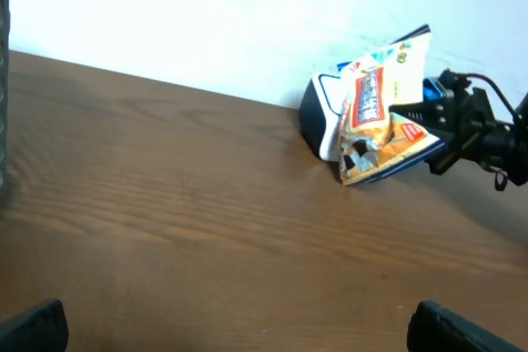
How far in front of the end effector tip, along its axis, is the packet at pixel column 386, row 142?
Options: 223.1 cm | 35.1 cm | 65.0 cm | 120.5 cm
35.1 cm
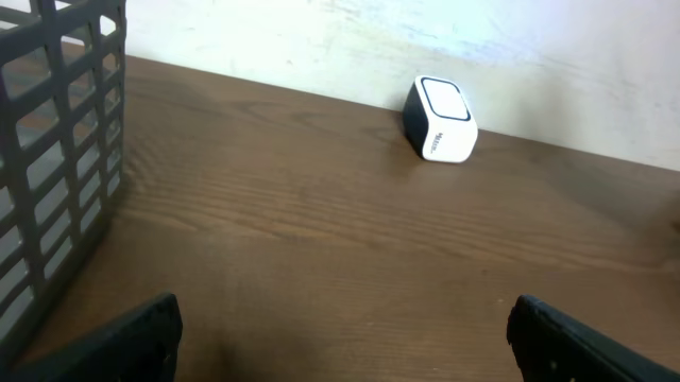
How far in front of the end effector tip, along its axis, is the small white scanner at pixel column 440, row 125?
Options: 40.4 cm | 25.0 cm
40.4 cm
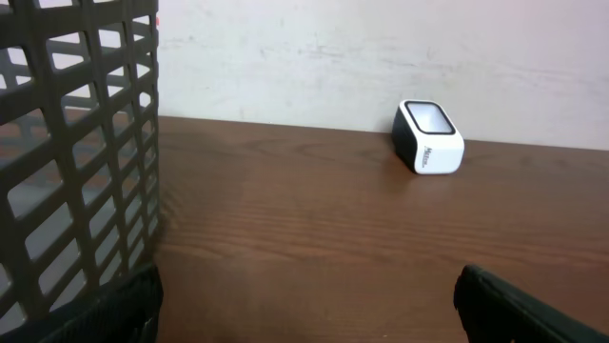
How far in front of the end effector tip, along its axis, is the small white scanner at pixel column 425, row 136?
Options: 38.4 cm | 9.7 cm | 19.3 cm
38.4 cm
